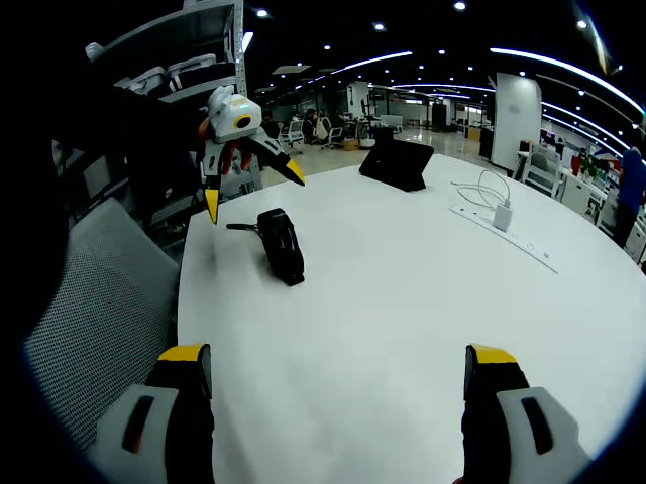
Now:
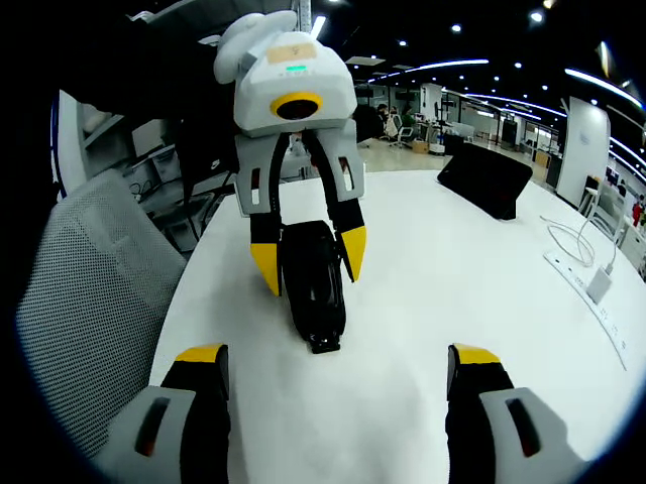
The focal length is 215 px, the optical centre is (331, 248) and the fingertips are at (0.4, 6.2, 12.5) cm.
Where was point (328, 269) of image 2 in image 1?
[288, 229]
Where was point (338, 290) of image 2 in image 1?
[294, 245]
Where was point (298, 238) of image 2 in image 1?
[266, 217]
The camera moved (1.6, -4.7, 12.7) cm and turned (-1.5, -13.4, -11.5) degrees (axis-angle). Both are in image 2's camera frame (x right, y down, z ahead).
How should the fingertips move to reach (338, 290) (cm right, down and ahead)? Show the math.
Same point in image 1: (294, 245)
Lens distortion: small
Without the rotation = (294, 245) rotated by (1.5, 13.4, 11.5) degrees = (346, 237)
Parallax in y = 237 − 290 = -53 px
Pixels from centre = 237 − 248 = -11 px
Depth = (focal length × move down − pixels from centre × move ahead) ÷ parallax = (215 × (-4.7) − (-11) × 12.7) ÷ (-53) = (-1010.5 − (-139.7)) ÷ (-53) = -870.8 ÷ (-53) = 16.4 cm
Right of the camera = (x − centre x) × depth ÷ focal length = (338 − 331) × 16.4 ÷ 215 = 0.5 cm
Down from the camera = (y − centre y) × depth ÷ focal length = (290 − 248) × 16.4 ÷ 215 = 3.2 cm
Offset = (right, down, depth) − fingertips = (0.5, 3.2, 16.4) − (0.4, 6.2, 12.5) = (0.1, -3.0, 3.9) cm
Between the fingers? no
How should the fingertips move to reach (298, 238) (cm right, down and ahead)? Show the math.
Same point in image 1: (266, 217)
Lens distortion: too large to triangulate
Estimated depth ≈ 16.0 cm
Right of the camera = (x − centre x) × depth ÷ focal length = (298 − 331) × 16.0 ÷ 215 = -2.5 cm
Down from the camera = (y − centre y) × depth ÷ focal length = (238 − 248) × 16.0 ÷ 215 = -0.7 cm
Offset = (right, down, depth) − fingertips = (-2.5, -0.7, 16.0) − (0.4, 6.2, 12.5) = (-2.9, -6.9, 3.5) cm
Between the fingers? no
